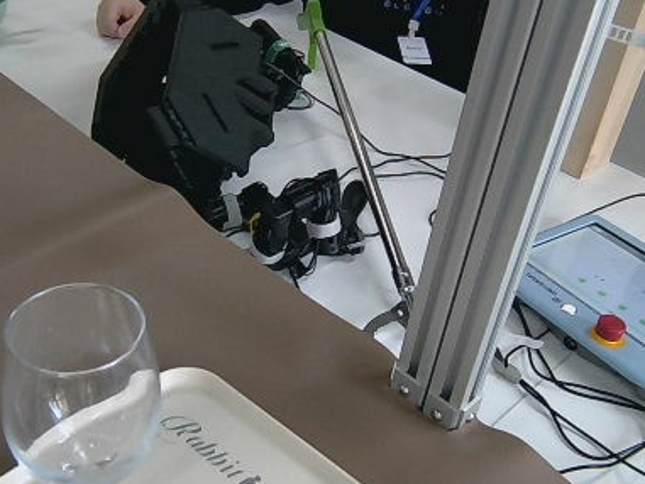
Operator: 1000 millimetres: is the point at (390, 357) farther than that from the camera?
(a) Yes
(b) No
Robot: b
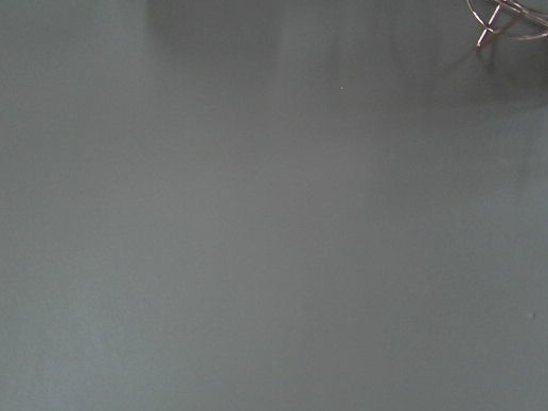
Operator: 180 millimetres: is the point at (444, 139) farther than that from the camera?
(a) Yes
(b) No
Robot: a
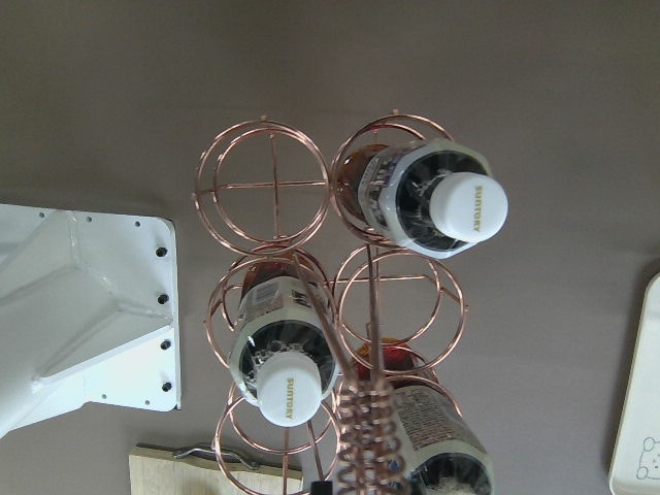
Operator: 100 millimetres: is the point at (359, 392) farther than that from the camera?
(a) Yes
(b) No
Robot: a
